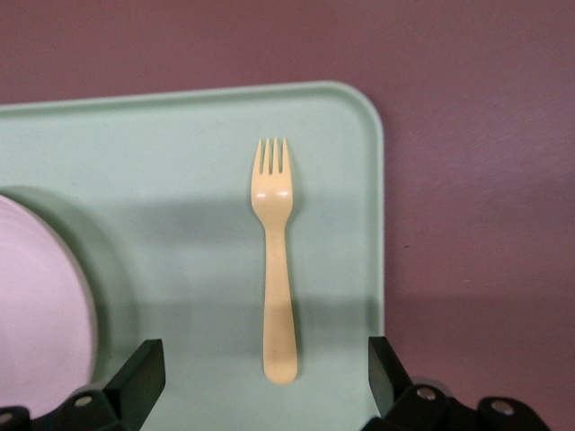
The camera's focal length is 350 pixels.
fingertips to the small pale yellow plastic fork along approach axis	5.8 centimetres
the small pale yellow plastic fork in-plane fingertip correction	Right by 0.3 centimetres / up by 2.5 centimetres
